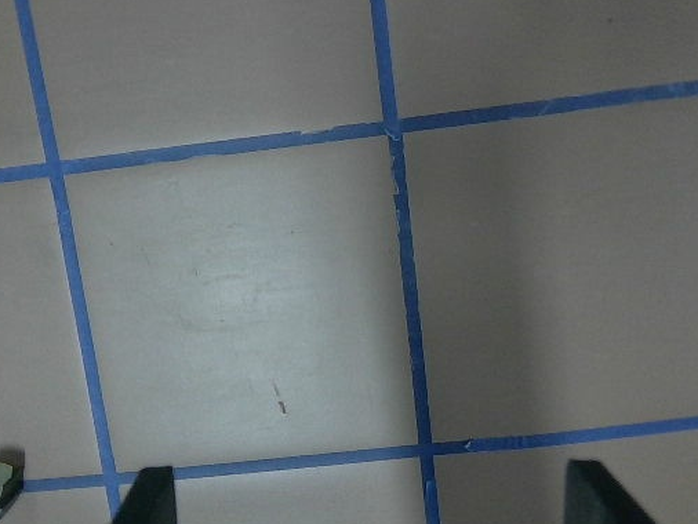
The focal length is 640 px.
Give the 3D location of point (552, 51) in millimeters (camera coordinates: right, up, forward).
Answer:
(135, 140, 430)

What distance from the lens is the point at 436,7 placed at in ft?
1.391

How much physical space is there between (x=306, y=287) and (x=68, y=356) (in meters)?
0.186

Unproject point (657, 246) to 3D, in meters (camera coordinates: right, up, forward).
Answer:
(0.214, 0.011, 0.456)

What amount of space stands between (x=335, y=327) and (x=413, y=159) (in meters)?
0.132

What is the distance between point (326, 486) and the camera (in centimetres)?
48.8

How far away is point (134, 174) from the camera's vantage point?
0.443 metres

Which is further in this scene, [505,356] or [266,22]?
[505,356]

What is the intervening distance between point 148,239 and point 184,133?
0.080 meters

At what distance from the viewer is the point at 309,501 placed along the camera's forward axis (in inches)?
19.31

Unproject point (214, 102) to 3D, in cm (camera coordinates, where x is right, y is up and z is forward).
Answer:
(-9.2, 11.0, 43.4)

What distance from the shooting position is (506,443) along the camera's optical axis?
48.3 cm

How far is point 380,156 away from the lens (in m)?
0.442

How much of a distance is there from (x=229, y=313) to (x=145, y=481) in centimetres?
33.1

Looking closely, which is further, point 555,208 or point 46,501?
point 46,501

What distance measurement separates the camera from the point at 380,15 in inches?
16.72

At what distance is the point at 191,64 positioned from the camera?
16.88 inches

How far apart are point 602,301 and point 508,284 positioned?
0.067 meters

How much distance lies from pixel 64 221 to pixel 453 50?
0.296 meters

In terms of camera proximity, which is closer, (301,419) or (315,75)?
(315,75)

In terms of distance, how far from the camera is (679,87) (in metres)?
0.435
